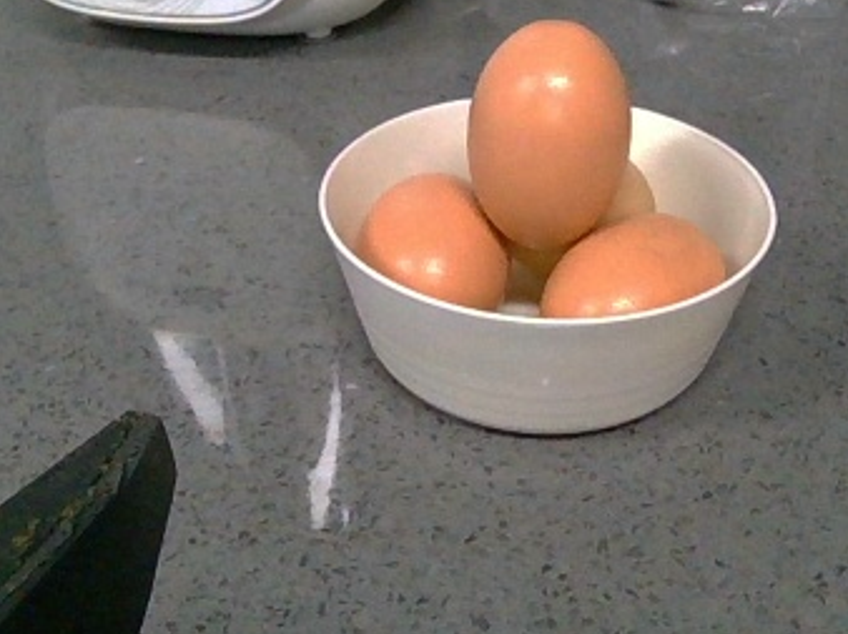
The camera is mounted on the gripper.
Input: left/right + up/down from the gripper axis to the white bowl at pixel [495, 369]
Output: 0.5 cm to the left, 7.6 cm down.
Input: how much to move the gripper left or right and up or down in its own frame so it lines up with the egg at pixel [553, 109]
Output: 1.0 cm to the right, 3.0 cm down.
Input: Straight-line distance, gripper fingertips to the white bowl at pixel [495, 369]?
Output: 13.1 cm.
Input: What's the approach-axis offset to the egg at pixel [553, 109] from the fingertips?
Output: 15.1 cm.
